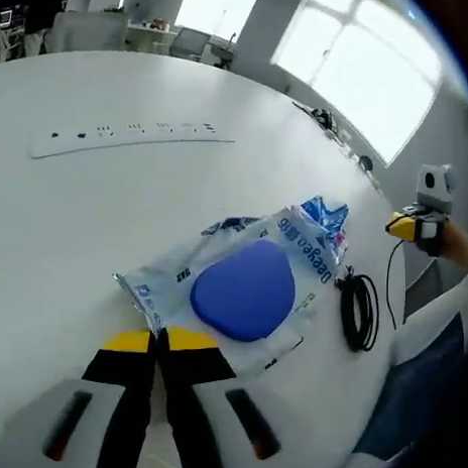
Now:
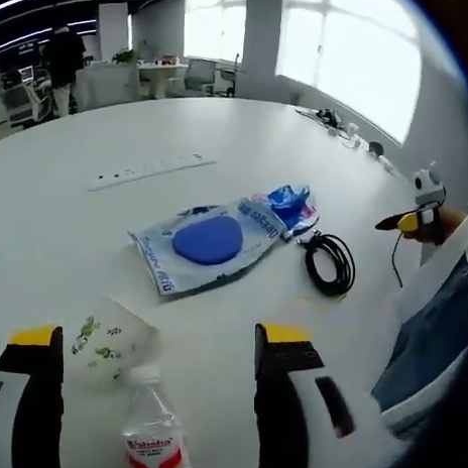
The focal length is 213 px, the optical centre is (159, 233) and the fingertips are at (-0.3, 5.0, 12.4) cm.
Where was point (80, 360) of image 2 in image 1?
out of view
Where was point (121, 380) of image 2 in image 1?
out of view
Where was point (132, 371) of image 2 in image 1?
out of view
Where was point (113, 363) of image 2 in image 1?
out of view
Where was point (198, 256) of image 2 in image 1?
[236, 326]
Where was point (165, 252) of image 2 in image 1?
[180, 318]
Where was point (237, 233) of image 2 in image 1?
[287, 275]
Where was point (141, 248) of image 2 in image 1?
[141, 310]
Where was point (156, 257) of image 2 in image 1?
[166, 329]
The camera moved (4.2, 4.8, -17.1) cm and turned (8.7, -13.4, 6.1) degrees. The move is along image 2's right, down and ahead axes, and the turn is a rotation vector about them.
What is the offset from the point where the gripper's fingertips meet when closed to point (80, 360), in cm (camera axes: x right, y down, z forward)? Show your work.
In image 1: out of view, so can't triangulate
Estimated depth ~ 15.5 cm
Right of the camera ~ -7.0 cm
Down from the camera ~ 11.2 cm
Offset = (right, down, depth) - fingertips = (-7.0, 11.2, 15.5) - (-0.3, 5.0, 12.4) = (-6.7, 6.2, 3.1) cm
Between the fingers? no
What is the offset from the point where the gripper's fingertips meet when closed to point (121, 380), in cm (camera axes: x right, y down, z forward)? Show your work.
In image 1: out of view, so can't triangulate
Estimated depth ~ 16.2 cm
Right of the camera ~ -3.5 cm
Down from the camera ~ 13.7 cm
Offset = (right, down, depth) - fingertips = (-3.5, 13.7, 16.2) - (-0.3, 5.0, 12.4) = (-3.2, 8.7, 3.8) cm
Between the fingers? no
